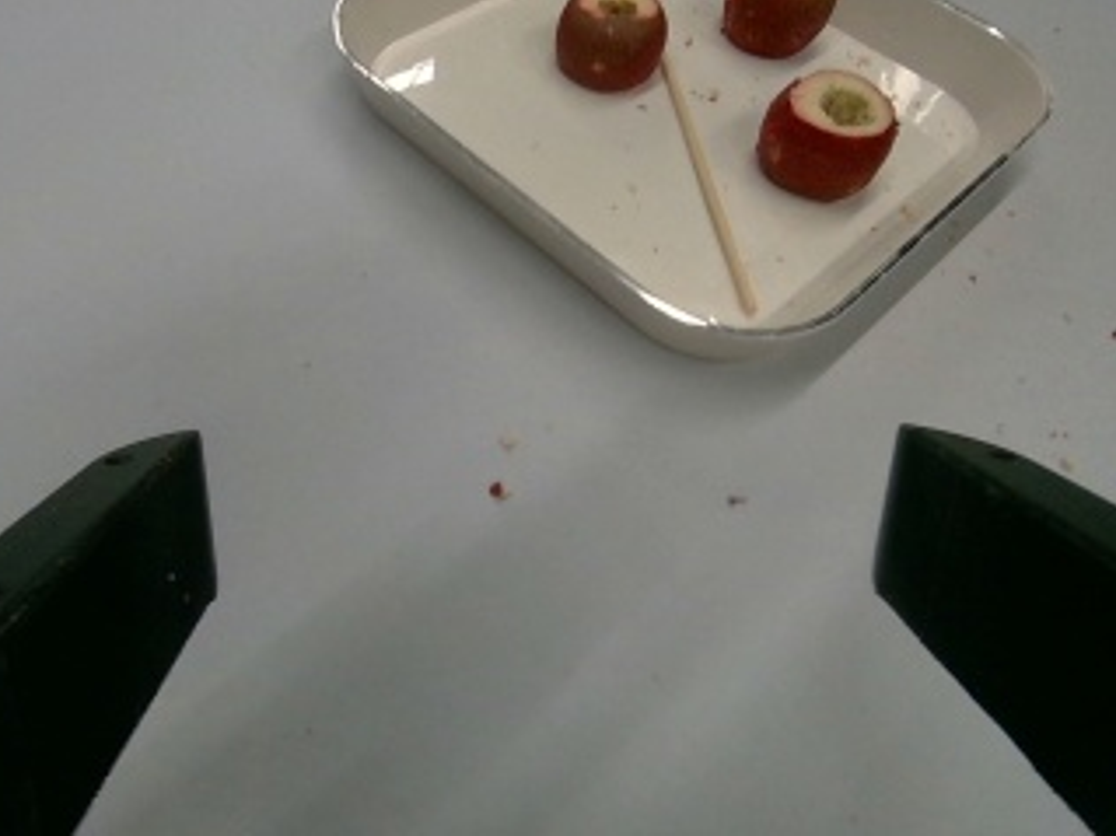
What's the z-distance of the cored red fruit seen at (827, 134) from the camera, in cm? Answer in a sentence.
The distance from the camera to the cored red fruit seen at (827, 134) is 17.6 centimeters.
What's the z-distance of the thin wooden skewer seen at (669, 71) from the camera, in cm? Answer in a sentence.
The distance from the camera to the thin wooden skewer seen at (669, 71) is 21.2 centimeters.
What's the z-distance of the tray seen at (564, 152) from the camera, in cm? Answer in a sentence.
The distance from the camera to the tray seen at (564, 152) is 19.5 centimeters.
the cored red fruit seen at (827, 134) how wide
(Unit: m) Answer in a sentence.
To grasp the cored red fruit seen at (827, 134), the gripper must open about 0.030 meters.
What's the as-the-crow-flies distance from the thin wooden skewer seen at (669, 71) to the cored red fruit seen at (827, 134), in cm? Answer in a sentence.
The real-world distance between the thin wooden skewer seen at (669, 71) and the cored red fruit seen at (827, 134) is approximately 5.5 centimeters.
